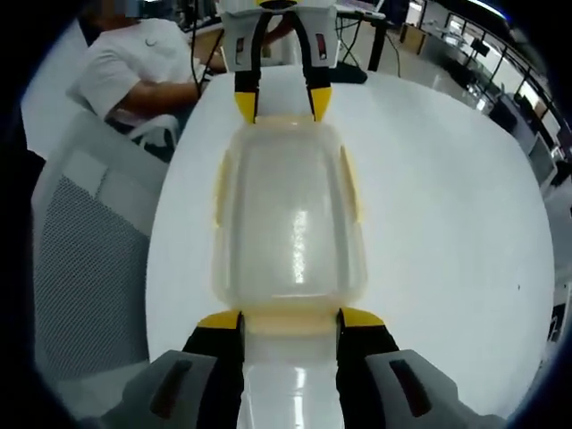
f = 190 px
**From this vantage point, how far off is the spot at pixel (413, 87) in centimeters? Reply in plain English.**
Around 29.0 centimetres.

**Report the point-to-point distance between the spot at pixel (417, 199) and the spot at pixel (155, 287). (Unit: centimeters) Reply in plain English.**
About 32.1 centimetres apart.

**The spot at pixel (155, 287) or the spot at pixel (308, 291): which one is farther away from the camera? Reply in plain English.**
The spot at pixel (155, 287) is farther.

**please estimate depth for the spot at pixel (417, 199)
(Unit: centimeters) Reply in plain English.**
Roughly 18.8 centimetres.

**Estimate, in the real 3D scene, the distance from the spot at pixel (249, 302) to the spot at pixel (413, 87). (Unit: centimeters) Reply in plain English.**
I'd say 51.9 centimetres.

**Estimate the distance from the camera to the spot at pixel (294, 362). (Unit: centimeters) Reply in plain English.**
I'd say 13.7 centimetres.

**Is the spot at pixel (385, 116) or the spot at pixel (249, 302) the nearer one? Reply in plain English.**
The spot at pixel (249, 302), it seems.

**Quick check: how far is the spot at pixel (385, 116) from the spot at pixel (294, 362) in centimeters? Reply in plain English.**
Around 34.5 centimetres, point to point.

